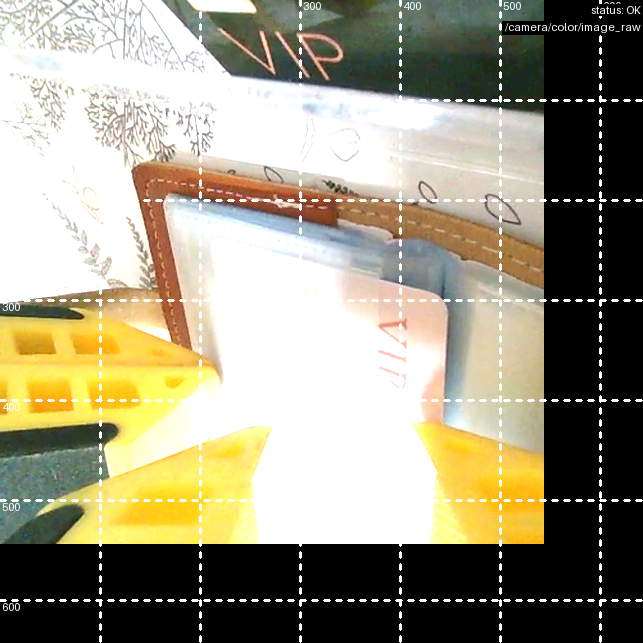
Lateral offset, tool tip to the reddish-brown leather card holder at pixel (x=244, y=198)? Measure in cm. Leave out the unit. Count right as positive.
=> -2.1
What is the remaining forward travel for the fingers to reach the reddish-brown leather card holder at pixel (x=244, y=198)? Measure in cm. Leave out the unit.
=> 3.3
